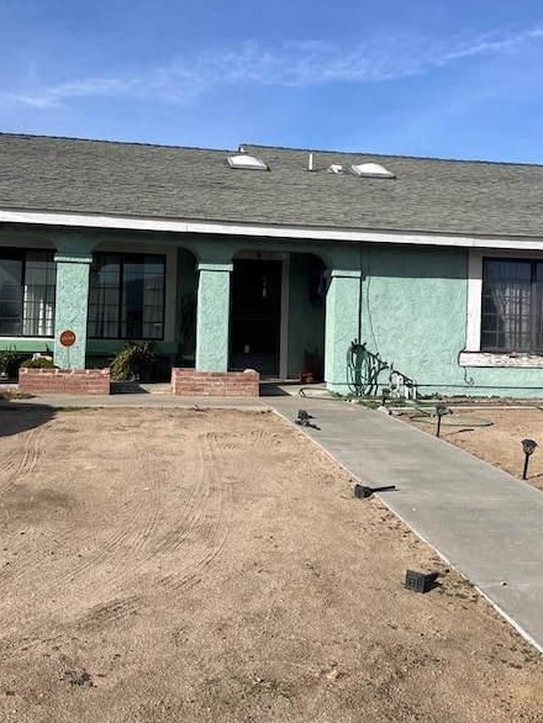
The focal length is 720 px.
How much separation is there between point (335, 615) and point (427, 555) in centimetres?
123

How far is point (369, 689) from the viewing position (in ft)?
11.3

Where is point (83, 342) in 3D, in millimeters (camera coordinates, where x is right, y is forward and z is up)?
(-3473, 13236, 362)

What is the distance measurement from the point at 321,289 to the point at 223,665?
39.7 ft

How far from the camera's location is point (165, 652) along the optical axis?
3.66 m

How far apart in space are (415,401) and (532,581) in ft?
27.3

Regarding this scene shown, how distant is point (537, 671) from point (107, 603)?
2302 millimetres

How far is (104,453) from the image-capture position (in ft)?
26.5

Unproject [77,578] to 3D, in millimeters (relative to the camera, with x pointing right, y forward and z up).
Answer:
(-1209, 4552, -1340)

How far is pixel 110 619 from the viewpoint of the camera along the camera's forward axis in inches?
157

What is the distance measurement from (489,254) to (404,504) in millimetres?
9085

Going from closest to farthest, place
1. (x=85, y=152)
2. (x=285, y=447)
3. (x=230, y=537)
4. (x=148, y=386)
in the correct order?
(x=230, y=537) < (x=285, y=447) < (x=148, y=386) < (x=85, y=152)

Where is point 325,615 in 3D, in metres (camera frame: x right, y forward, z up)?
(0.30, 4.19, -1.43)

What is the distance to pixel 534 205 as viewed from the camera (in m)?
15.6

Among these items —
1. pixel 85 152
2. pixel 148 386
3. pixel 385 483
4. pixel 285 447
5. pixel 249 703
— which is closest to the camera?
pixel 249 703

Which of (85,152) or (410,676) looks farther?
(85,152)

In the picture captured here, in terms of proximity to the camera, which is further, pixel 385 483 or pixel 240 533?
pixel 385 483

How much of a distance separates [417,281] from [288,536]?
9465 mm

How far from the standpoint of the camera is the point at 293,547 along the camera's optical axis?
5.25 metres

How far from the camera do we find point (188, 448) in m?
8.54

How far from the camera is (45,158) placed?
1555 cm

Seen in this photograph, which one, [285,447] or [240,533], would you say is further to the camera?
[285,447]

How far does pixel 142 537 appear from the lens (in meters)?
5.35
